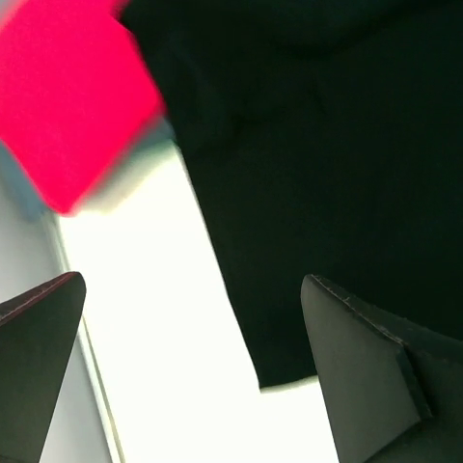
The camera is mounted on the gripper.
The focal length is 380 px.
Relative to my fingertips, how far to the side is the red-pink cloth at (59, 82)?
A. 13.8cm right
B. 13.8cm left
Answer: B
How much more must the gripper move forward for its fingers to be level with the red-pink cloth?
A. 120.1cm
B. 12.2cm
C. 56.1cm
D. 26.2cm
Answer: D
